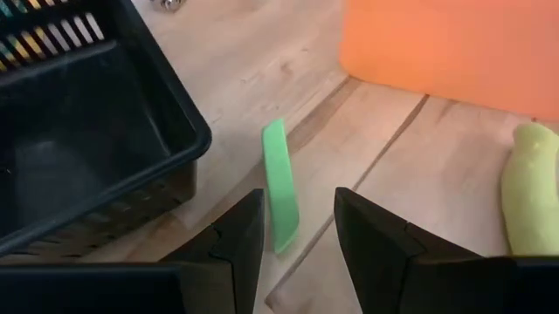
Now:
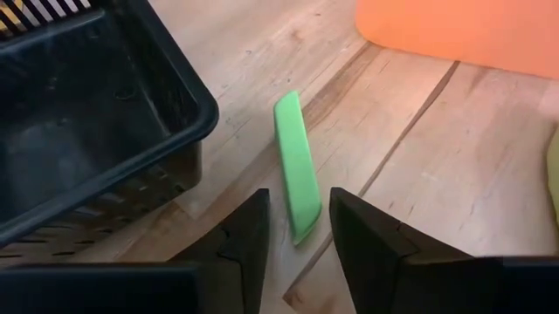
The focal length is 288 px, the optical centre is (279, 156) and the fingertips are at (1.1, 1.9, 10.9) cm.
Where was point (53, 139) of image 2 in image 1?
[65, 155]
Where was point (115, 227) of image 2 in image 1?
[118, 234]
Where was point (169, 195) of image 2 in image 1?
[168, 206]
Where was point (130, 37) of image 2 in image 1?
[138, 67]
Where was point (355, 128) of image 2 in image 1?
[334, 152]
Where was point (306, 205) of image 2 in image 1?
[287, 218]
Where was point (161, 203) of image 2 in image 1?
[160, 213]
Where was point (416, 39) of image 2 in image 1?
[391, 74]
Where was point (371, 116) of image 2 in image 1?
[350, 141]
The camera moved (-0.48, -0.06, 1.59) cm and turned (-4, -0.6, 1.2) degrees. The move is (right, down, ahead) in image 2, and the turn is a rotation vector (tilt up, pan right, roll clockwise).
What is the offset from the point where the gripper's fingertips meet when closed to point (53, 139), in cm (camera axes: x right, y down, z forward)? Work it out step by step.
Same point in image 1: (65, 155)
Lens distortion: small
With the camera's turn undone = (65, 155) rotated by (4, 0.6, -1.2) degrees = (69, 139)
Shift in x = 69 - 53 = 16 px
Pixels from centre = 69 - 279 = -210 px
Depth = (focal length * move right - pixels from centre * move ahead) / shift = (288 * (-0.48) - (-210) * 1.59) / 16 = (-138.24 - (-333.9)) / 16 = 195.66 / 16 = 12.2 cm
Right of the camera = (x - centre x) * depth / focal length = (53 - 279) * 12.2 / 288 = -9.6 cm
Down from the camera = (y - centre y) * depth / focal length = (139 - 156) * 12.2 / 288 = -0.7 cm
From the fingertips = (right, down, depth) - fingertips = (-9.6, -0.7, 12.2) - (1.1, 1.9, 10.9) = (-10.7, -2.6, 1.3) cm
Between the fingers? no
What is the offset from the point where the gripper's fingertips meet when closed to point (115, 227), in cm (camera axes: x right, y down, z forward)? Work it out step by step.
Same point in image 1: (118, 234)
Lens distortion: small
With the camera's turn undone = (118, 234) rotated by (4, 0.6, -1.2) degrees = (126, 216)
Shift in x = 126 - 115 = 11 px
Pixels from centre = 126 - 279 = -153 px
Depth = (focal length * move right - pixels from centre * move ahead) / shift = (288 * (-0.48) - (-153) * 1.59) / 11 = (-138.24 - (-243.27)) / 11 = 105.03 / 11 = 9.5 cm
Right of the camera = (x - centre x) * depth / focal length = (115 - 279) * 9.5 / 288 = -5.4 cm
Down from the camera = (y - centre y) * depth / focal length = (227 - 156) * 9.5 / 288 = 2.3 cm
From the fingertips = (right, down, depth) - fingertips = (-5.4, 2.3, 9.5) - (1.1, 1.9, 10.9) = (-6.5, 0.4, -1.4) cm
Between the fingers? no
